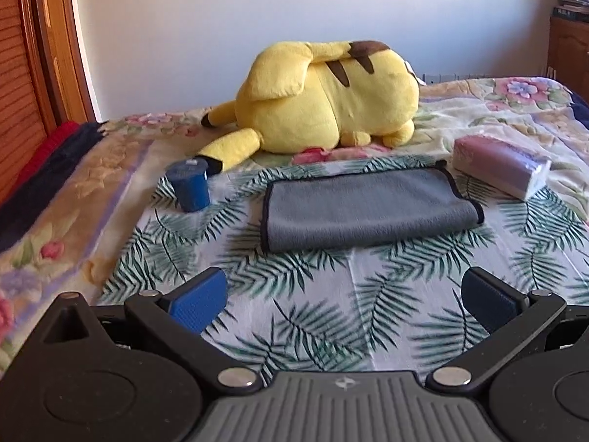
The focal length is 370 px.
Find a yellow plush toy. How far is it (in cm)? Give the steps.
Position in the image: (329, 97)
Edges: (297, 41), (313, 148)
Span in the image = √((313 − 297)² + (148 − 41)²) = 108 px
Actual span ≈ 22.3 cm
Depth = focal length × actual span / span in the image = 370 × 22.3 / 108 = 76.4 cm
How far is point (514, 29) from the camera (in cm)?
167.3
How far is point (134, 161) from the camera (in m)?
0.694
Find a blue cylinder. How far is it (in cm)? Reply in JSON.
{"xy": [189, 184], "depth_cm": 51.3}
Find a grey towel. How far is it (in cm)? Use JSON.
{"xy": [368, 207], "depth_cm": 52.2}
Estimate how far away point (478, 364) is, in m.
0.063
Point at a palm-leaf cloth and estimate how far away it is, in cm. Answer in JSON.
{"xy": [343, 297], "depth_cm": 38.9}
